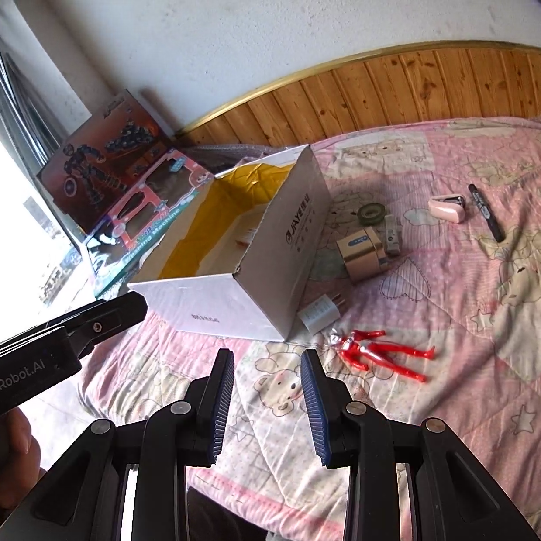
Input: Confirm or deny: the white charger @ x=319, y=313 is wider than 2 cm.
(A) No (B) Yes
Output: (B)
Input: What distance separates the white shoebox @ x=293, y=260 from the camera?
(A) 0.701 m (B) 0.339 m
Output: (B)
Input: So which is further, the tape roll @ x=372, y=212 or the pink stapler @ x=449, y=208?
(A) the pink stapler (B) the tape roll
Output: (B)
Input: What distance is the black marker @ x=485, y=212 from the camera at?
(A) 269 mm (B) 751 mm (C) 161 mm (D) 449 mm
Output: (A)
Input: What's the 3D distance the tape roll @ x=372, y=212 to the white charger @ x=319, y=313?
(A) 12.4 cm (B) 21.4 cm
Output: (B)
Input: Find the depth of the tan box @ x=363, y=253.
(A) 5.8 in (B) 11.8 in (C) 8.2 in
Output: (B)
